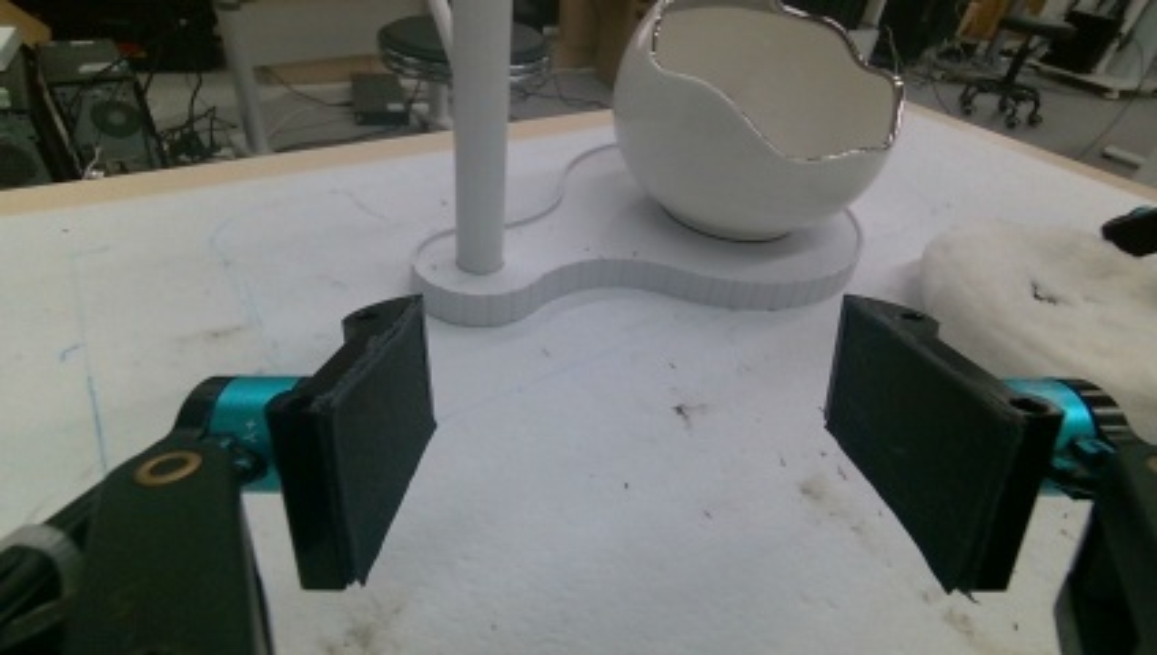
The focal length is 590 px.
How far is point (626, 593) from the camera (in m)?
0.162
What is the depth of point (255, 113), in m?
1.538
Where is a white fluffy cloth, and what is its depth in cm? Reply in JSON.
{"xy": [1021, 298], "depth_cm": 27.6}
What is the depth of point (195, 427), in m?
0.076
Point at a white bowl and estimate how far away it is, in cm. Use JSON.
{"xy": [740, 173], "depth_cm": 25.2}
